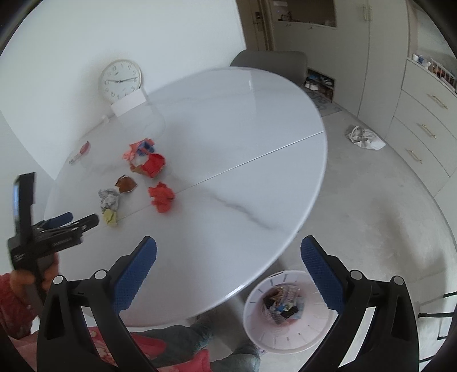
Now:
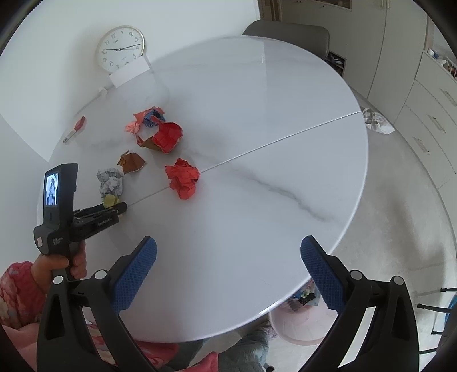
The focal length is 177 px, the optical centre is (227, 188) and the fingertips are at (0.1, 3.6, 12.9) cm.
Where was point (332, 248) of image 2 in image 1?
[276, 253]
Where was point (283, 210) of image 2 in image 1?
[235, 221]
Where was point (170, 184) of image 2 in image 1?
[151, 201]
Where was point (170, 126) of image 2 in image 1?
[156, 156]
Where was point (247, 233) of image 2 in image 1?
[206, 239]
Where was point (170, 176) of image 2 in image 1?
[151, 195]
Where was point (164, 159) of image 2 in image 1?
[151, 182]
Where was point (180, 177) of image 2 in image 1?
[159, 196]
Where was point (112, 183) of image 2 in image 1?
[110, 200]
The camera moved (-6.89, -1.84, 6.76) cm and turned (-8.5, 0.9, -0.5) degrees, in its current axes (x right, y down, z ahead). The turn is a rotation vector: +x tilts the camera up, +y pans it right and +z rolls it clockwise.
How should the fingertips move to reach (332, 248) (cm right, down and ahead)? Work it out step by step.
Same point in image 1: (276, 253)
Lens distortion: too large to triangulate
Estimated depth ≈ 19.9 cm
Right of the camera ≈ 14.2 cm
Down from the camera ≈ 8.2 cm
From the fingertips = (right, down, depth) - fingertips = (14.2, 8.2, 19.9) - (0.1, 3.6, 12.9) = (14.1, 4.6, 7.0) cm
If I closed now, would that point be between the fingertips? no
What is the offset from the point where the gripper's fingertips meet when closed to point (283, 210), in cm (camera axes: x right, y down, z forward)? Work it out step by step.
Same point in image 1: (235, 221)
Lens distortion: small
With the camera's turn undone = (235, 221) rotated by (8.5, -0.9, 0.5) degrees = (232, 194)
Disparity in x = 232 - 283 = -51 px
Pixels from centre = 232 - 227 = 5 px
Depth = (focal length * move right - pixels from centre * move ahead) / disparity = (177 * (-6.89) - 5 * 6.76) / (-51) = (-1219.53 - 33.8) / (-51) = -1253.33 / (-51) = 24.6 cm
Right of the camera ≈ 8.1 cm
Down from the camera ≈ 3.2 cm
From the fingertips = (right, down, depth) - fingertips = (8.1, 3.2, 24.6) - (0.1, 3.6, 12.9) = (8.0, -0.4, 11.7) cm
If I closed now, would that point be between the fingertips? no
